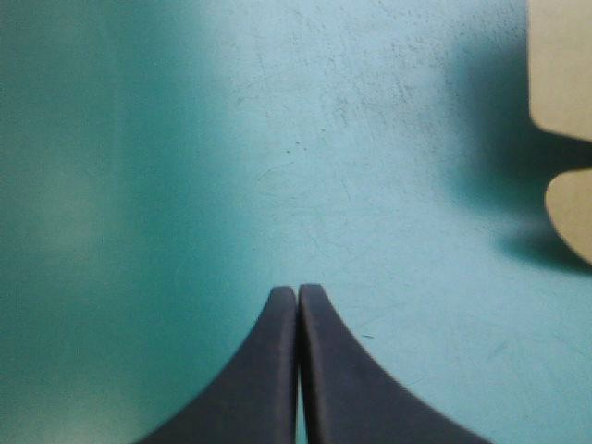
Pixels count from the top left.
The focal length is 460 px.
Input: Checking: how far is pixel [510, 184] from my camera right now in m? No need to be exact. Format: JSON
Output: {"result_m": 0.42}
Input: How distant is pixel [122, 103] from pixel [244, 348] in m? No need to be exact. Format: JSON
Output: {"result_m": 0.42}
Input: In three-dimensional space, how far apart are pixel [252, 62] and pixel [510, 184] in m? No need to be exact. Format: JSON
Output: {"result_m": 0.28}
